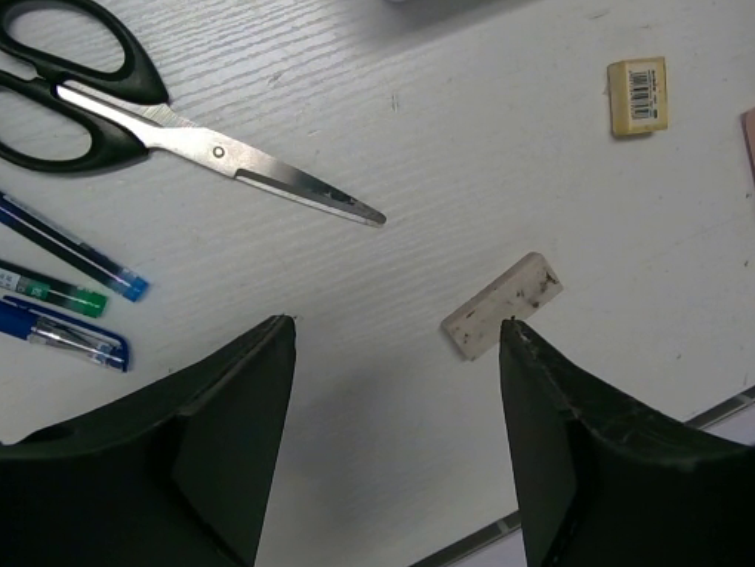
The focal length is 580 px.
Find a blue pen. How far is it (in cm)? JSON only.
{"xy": [33, 323], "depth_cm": 21.4}
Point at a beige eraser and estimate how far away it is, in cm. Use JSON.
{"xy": [526, 286], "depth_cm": 25.8}
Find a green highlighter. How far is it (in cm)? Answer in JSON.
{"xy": [95, 304], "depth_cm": 22.0}
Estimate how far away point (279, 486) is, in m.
0.254
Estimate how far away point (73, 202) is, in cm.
21.7
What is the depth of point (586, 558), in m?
0.071
